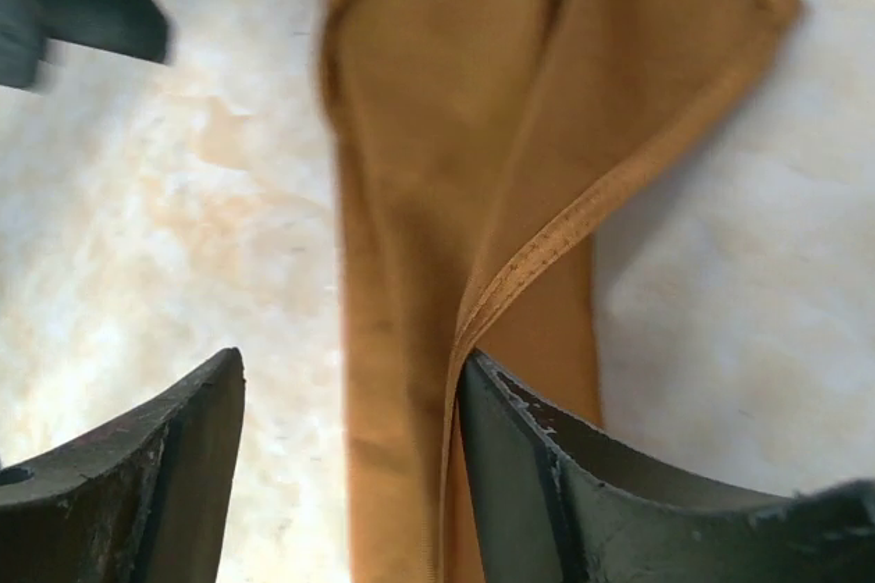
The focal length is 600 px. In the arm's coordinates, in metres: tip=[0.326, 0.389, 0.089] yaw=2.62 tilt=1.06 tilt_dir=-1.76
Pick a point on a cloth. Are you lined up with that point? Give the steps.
Cloth: at (536, 63)
Where the gripper would land, going straight down: (451, 357)
Error right in the image: about 0.034 m
Error up in the image: about 0.096 m
Image right, in the arm's axes = (cos(yaw), sin(yaw)) = (cos(2.62), sin(2.62)) = (-0.867, 0.498)
Image up, in the arm's axes = (-sin(yaw), cos(yaw)) = (-0.498, -0.867)
Move = error right * image right + error up * image up = 0.034 * (-0.867, 0.498) + 0.096 * (-0.498, -0.867) = (-0.077, -0.066) m
New position = tip + move = (0.326, 0.389) + (-0.077, -0.066) = (0.249, 0.323) m
Length of the move = sqrt((-0.077)^2 + (-0.066)^2) = 0.101 m
Lined up (within 0.02 m)? 0.101 >= 0.02, so no
